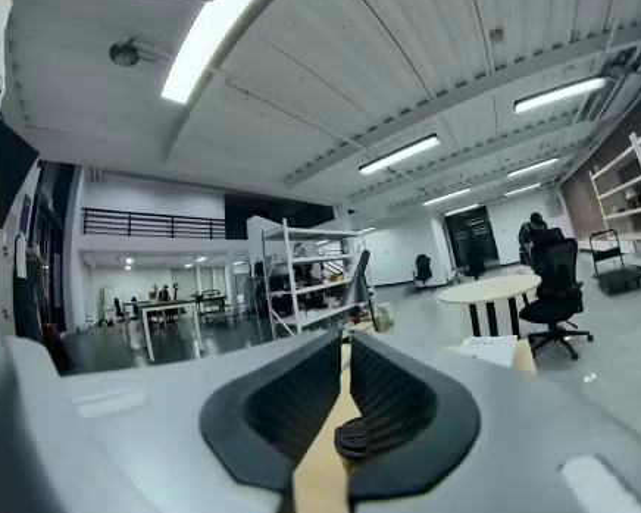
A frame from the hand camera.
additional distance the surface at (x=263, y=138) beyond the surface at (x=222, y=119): 0.5 m
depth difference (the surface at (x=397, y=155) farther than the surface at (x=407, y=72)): 0.9 m
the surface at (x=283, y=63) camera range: 1.3 m
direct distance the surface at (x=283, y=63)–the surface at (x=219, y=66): 0.5 m
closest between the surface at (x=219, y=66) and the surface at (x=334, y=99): the surface at (x=219, y=66)
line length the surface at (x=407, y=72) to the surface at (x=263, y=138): 1.7 m
